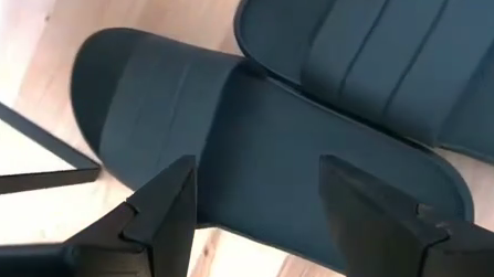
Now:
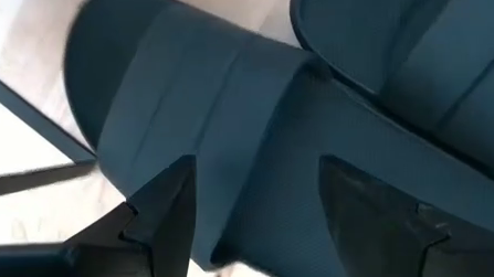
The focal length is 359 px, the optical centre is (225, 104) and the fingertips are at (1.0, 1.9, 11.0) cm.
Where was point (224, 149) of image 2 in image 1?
[187, 134]
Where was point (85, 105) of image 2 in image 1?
[88, 119]
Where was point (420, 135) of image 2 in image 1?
[334, 109]
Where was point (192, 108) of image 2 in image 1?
[164, 109]
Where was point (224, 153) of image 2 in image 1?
[188, 137]
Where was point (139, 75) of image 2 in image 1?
[126, 90]
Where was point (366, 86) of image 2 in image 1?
[293, 79]
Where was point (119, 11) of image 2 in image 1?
[109, 46]
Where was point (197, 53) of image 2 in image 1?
[165, 68]
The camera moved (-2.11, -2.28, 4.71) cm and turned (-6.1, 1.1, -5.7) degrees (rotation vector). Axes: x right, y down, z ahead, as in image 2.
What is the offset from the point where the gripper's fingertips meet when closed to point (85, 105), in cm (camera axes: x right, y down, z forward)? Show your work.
In image 1: (88, 119)
Lens distortion: small
Without the rotation = (88, 119) rotated by (6.1, -1.1, 5.7) degrees = (81, 67)
Parallax in y = 67 - 105 = -38 px
Pixels from centre = 67 - 104 = -37 px
Depth = (focal length * move down - pixels from centre * move ahead) / parallax = (359 * (-2.28) - (-37) * 4.71) / (-38) = (-818.52 - (-174.27)) / (-38) = -644.25 / (-38) = 17.0 cm
Right of the camera = (x - centre x) * depth / focal length = (85 - 225) * 17.0 / 359 = -6.6 cm
Down from the camera = (y - centre y) * depth / focal length = (105 - 104) * 17.0 / 359 = 0.0 cm
Offset = (right, down, depth) - fingertips = (-6.6, 0.0, 17.0) - (1.0, 1.9, 11.0) = (-7.6, -1.9, 6.0) cm
Between the fingers? no
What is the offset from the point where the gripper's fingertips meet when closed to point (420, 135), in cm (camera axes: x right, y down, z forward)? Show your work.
In image 1: (334, 109)
Lens distortion: small
Without the rotation = (334, 109) rotated by (6.1, -1.1, 5.7) degrees = (328, 81)
Parallax in x = 328 - 420 = -92 px
Pixels from centre = 328 - 225 = 103 px
Depth = (focal length * move right - pixels from centre * move ahead) / parallax = (359 * (-2.11) - 103 * 4.71) / (-92) = (-757.49 - 485.13) / (-92) = -1242.62 / (-92) = 13.5 cm
Right of the camera = (x - centre x) * depth / focal length = (420 - 225) * 13.5 / 359 = 7.3 cm
Down from the camera = (y - centre y) * depth / focal length = (135 - 104) * 13.5 / 359 = 1.2 cm
Offset = (right, down, depth) - fingertips = (7.3, 1.2, 13.5) - (1.0, 1.9, 11.0) = (6.3, -0.7, 2.5) cm
Between the fingers? no
